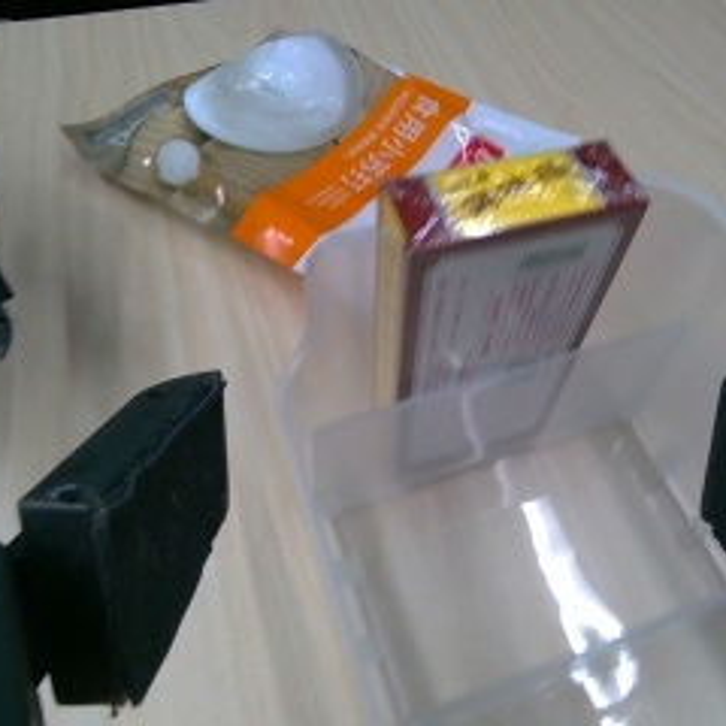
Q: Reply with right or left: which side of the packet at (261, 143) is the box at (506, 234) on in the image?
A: Right
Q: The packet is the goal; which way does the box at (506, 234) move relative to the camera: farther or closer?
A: Farther
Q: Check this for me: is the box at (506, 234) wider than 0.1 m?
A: No
